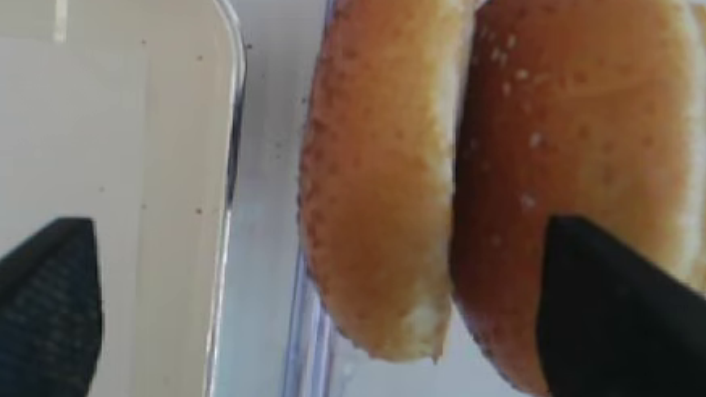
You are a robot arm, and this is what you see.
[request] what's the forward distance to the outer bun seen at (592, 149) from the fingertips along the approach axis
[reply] That'd be 0.4 in.
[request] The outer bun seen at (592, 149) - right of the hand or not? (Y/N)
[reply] Y
